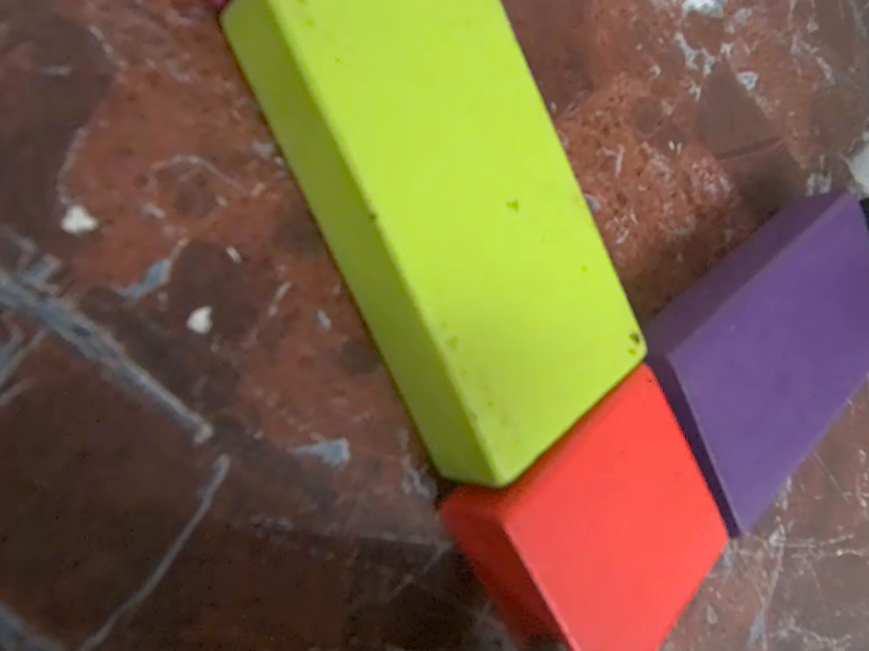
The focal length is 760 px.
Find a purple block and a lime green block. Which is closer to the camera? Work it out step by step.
Purple block: at (772, 340), depth ≈ 12.1 cm
Lime green block: at (374, 44), depth ≈ 8.4 cm
Compare the depths: 8.4 < 12.1
Closer to the camera: lime green block
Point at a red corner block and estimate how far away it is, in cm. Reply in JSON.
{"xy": [592, 546], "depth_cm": 9.4}
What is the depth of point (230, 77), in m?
0.09
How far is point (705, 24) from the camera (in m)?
0.14
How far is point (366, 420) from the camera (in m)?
0.09
